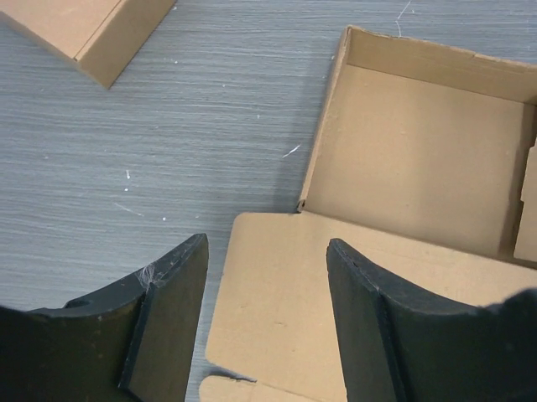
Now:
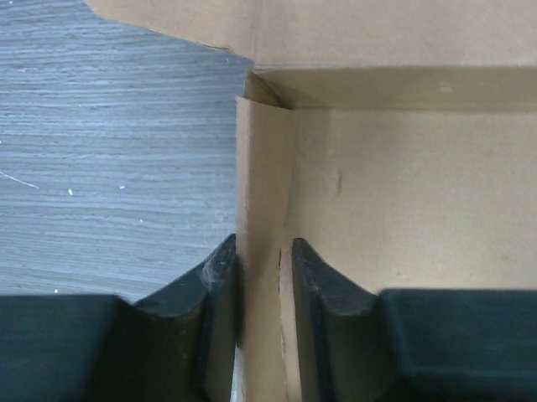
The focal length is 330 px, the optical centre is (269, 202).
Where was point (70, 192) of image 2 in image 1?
[163, 218]
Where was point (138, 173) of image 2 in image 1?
[207, 209]
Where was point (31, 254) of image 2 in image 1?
[125, 256]
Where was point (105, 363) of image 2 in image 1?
on the gripper
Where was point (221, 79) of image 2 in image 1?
[257, 168]
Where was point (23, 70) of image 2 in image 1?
[154, 156]
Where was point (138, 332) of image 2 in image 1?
on the gripper
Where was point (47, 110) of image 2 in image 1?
[161, 175]
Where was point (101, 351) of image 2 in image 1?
on the gripper
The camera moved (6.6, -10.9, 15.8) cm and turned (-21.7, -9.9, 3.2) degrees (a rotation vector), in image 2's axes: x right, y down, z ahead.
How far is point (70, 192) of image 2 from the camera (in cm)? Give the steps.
Same point in image 1: (163, 218)
Lens distortion: small
With the camera's turn undone = (163, 218) rotated by (21.7, 9.9, -3.2) degrees = (217, 95)
Disparity in x = 217 - 70 = 147 px
Pixels from centre = 217 - 269 = -52 px
Depth = (focal length × move right - pixels from centre × move ahead) / disparity = (330 × 6.6 - (-52) × 15.8) / 147 = (2178 - (-821.6)) / 147 = 2999.6 / 147 = 20.4 cm
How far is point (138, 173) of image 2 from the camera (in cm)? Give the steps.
Same point in image 1: (207, 209)
Lens distortion: small
With the camera's turn undone = (207, 209) rotated by (21.7, 9.9, -3.2) degrees = (260, 82)
Disparity in x = 260 - 138 = 122 px
Pixels from centre = 260 - 269 = -9 px
Depth = (focal length × move right - pixels from centre × move ahead) / disparity = (330 × 6.6 - (-9) × 15.8) / 122 = (2178 - (-142.2)) / 122 = 2320.2 / 122 = 19.0 cm
